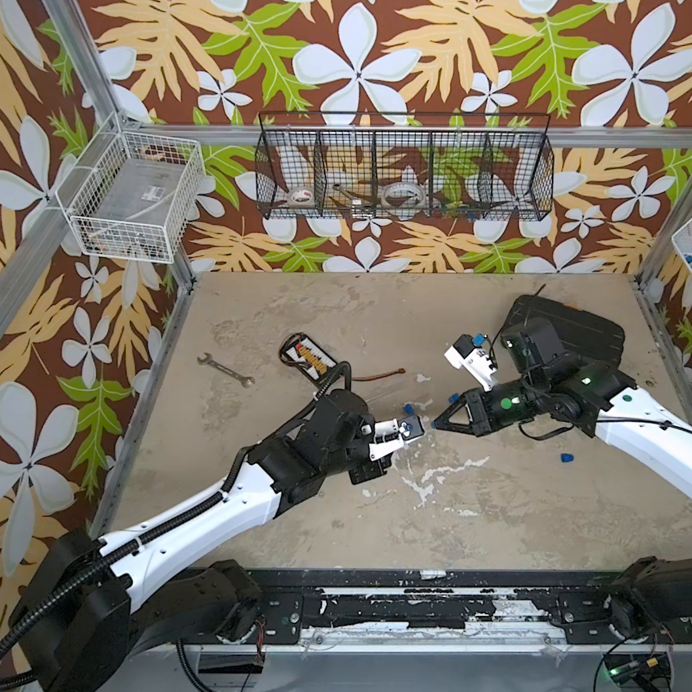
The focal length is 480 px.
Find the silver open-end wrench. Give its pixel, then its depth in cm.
(247, 381), 102.9 cm
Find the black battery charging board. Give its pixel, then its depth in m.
(298, 349), 1.062 m
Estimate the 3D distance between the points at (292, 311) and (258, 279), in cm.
15.6
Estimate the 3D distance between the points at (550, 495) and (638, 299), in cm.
60.8
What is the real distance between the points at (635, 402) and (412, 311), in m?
0.68
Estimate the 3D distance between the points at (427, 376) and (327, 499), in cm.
33.1
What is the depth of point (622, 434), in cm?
52.6
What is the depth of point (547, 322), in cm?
62.4
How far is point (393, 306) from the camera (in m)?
1.18
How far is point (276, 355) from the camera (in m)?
1.07
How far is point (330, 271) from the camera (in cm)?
127.1
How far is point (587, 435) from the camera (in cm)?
57.7
